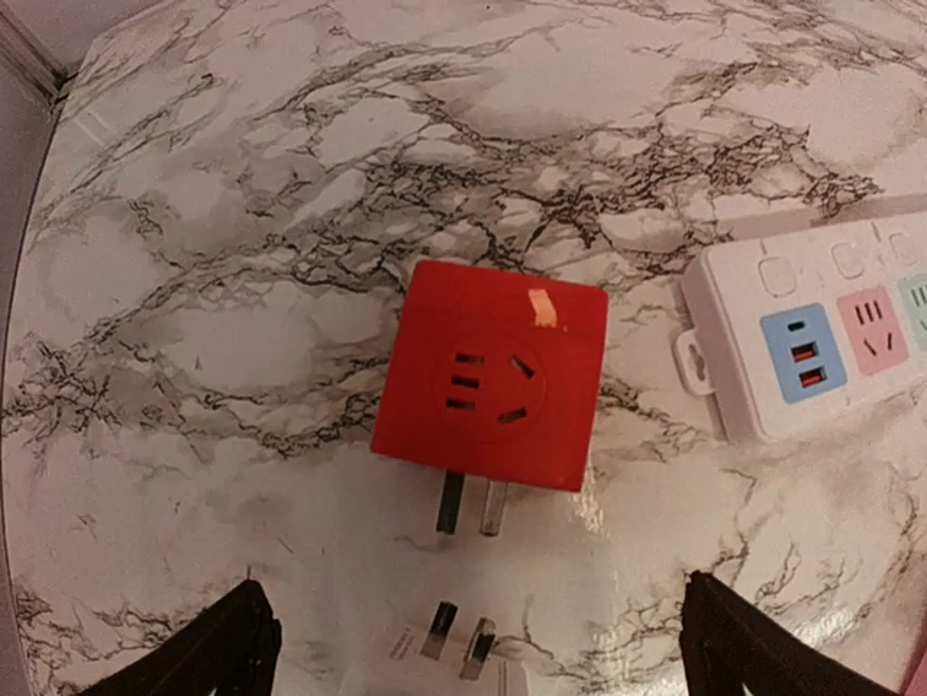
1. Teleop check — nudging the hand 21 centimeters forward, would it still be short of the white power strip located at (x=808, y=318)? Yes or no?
No
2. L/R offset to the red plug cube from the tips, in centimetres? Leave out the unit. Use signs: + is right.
+0.4
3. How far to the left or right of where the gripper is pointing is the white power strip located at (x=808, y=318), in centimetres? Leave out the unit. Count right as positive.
+12.9
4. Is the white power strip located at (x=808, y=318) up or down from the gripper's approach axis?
up
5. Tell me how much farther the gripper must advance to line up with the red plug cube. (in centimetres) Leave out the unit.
5.3
